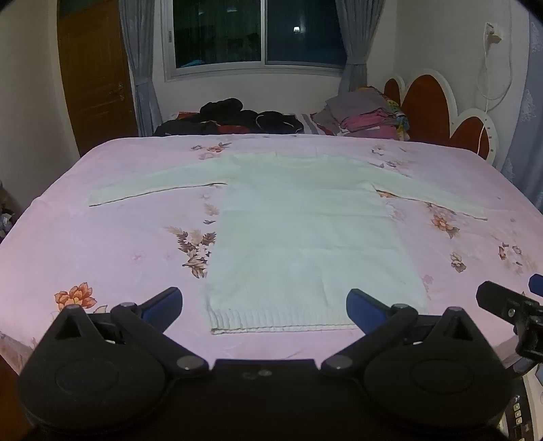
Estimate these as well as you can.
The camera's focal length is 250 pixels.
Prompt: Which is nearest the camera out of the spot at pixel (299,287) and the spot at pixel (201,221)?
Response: spot at pixel (299,287)

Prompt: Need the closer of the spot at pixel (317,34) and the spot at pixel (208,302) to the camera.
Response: spot at pixel (208,302)

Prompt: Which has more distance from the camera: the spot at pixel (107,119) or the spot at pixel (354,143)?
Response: spot at pixel (107,119)

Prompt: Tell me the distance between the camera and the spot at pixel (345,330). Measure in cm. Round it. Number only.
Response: 31

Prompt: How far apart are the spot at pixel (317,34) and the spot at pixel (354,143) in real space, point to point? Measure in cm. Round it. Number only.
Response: 165

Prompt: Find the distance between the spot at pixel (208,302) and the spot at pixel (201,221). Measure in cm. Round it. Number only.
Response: 20

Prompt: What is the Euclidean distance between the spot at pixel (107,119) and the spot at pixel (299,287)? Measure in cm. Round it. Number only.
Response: 254

